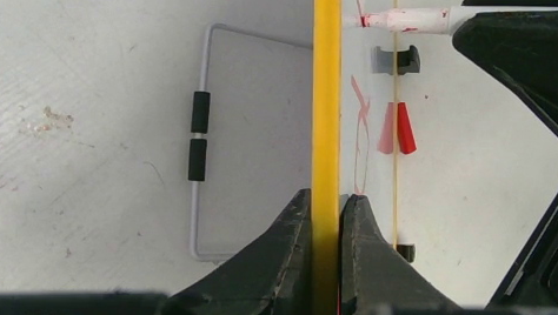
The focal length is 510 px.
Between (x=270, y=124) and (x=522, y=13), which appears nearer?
(x=522, y=13)

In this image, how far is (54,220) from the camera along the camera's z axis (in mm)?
298

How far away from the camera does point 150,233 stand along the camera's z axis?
320 millimetres

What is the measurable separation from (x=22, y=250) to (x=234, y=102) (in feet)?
0.483

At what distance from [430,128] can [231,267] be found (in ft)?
1.197

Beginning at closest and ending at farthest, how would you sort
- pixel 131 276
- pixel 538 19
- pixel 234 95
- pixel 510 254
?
pixel 538 19 < pixel 131 276 < pixel 234 95 < pixel 510 254

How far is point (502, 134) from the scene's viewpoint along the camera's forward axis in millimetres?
471

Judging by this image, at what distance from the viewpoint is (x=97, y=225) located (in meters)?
0.307

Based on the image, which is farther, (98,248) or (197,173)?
(197,173)

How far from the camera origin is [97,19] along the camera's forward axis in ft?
1.013

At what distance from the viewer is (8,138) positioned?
28.9 centimetres

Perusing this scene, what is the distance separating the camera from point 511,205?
0.476 metres

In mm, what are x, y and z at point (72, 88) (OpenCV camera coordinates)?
(-114, -39, 303)

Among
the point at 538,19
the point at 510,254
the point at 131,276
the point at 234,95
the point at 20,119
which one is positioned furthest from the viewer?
the point at 510,254

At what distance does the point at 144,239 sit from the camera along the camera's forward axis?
31.9cm

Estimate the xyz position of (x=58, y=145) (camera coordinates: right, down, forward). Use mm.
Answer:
(-120, -7, 299)

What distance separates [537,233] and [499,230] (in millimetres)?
60

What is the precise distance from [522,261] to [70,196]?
40.8cm

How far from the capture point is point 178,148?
0.329 m

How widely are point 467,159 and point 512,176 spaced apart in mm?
67

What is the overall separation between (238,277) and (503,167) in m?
0.446

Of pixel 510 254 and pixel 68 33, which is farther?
pixel 510 254

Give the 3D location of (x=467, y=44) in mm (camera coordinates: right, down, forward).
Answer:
(59, -35, 151)
